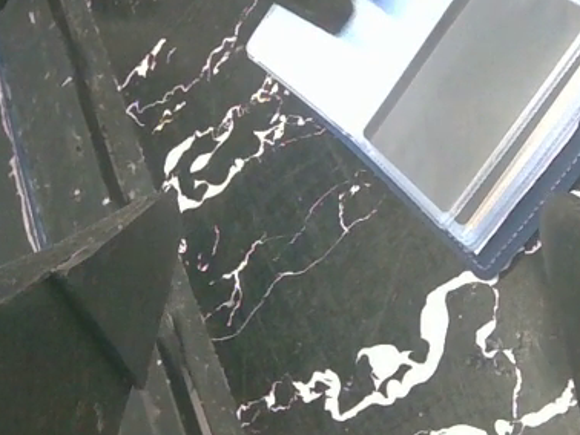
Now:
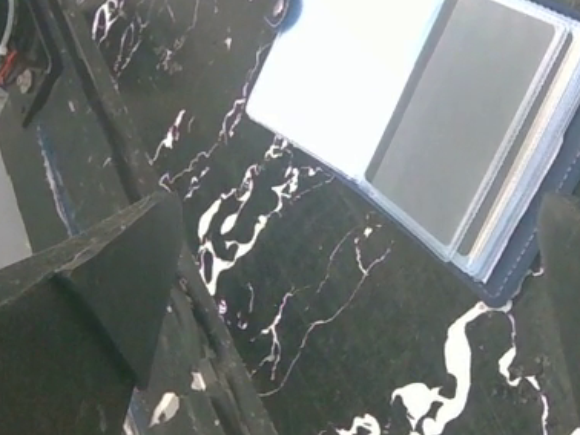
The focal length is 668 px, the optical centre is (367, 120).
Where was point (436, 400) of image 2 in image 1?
[405, 363]
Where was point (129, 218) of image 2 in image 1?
on the gripper
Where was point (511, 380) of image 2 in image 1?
[487, 352]
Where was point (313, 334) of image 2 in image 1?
[280, 285]
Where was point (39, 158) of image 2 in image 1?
out of view
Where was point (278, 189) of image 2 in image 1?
[261, 134]
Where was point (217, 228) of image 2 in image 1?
[186, 166]
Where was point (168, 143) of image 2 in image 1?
[141, 71]
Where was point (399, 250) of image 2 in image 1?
[386, 211]
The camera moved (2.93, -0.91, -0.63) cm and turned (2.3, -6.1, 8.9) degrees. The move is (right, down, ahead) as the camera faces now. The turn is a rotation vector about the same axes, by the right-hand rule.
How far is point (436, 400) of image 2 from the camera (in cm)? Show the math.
Match in image 1: (405, 363)
Lens distortion: small
Corrected for the turn = (405, 363) rotated by (-2.3, 6.1, -8.9) degrees = (519, 383)
Disparity in x = 519 − 436 = 83 px
Pixels from centre = 519 − 367 = 152 px
Depth = (focal length × move right − pixels from centre × move ahead) / disparity = (668 × 2.93 − 152 × (-0.63)) / 83 = (1957.24 − (-95.76)) / 83 = 2053 / 83 = 24.7 cm
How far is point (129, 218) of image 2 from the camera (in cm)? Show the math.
Match in image 1: it moves with the camera, so can't triangulate
Estimated depth ≈ 12.2 cm
